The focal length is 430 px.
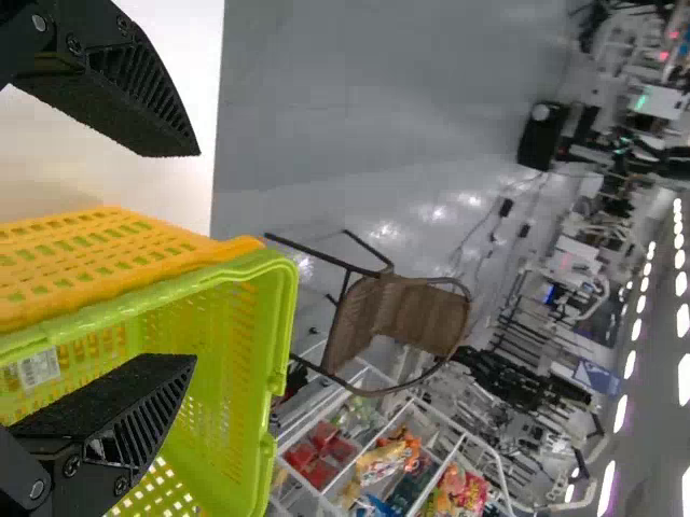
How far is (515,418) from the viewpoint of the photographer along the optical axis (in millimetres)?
3443

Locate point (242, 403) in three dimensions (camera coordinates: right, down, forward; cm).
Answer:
(-9.7, 14.2, 40.2)

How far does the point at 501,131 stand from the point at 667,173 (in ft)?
4.474

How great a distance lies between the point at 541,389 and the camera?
3.994 m

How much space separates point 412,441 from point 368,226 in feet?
3.600

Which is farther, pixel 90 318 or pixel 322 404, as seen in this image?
pixel 322 404

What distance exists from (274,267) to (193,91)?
9.75 inches

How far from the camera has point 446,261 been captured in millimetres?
3664

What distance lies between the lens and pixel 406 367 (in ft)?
12.316

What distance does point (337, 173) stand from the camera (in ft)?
6.296

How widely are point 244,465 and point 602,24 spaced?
5254mm

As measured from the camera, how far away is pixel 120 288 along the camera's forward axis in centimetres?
24.6

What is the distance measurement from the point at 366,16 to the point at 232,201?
897mm

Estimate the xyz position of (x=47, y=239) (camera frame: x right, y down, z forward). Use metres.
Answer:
(-0.225, -0.011, 0.318)

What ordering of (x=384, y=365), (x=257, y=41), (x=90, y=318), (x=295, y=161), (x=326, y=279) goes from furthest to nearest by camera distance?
(x=384, y=365) → (x=326, y=279) → (x=295, y=161) → (x=257, y=41) → (x=90, y=318)

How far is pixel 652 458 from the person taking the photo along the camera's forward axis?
5.391 m

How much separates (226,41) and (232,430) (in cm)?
116.4

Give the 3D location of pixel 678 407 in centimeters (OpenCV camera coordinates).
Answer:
(433.0, 198.9, 542.9)

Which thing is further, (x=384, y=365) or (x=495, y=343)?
(x=495, y=343)

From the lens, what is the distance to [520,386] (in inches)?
158.79

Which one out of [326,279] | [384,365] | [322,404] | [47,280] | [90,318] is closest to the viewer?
[90,318]

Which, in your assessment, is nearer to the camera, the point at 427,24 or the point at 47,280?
the point at 47,280

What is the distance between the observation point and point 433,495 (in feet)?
5.796
